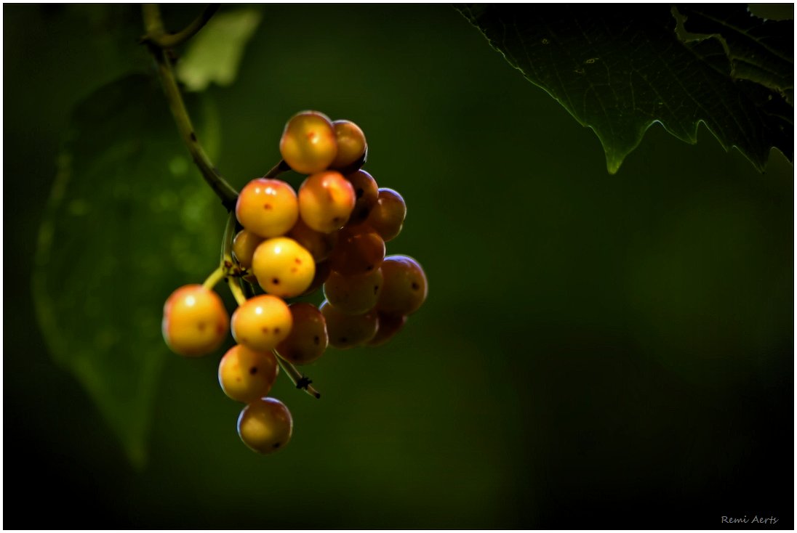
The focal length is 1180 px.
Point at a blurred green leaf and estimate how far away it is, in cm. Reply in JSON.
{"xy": [122, 250], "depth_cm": 22.1}
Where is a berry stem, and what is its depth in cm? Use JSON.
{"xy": [182, 112], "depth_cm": 16.2}
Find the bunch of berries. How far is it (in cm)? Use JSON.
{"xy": [297, 269], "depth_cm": 15.4}
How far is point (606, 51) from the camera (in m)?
0.175
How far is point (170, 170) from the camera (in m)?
0.217
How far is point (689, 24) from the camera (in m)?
0.176
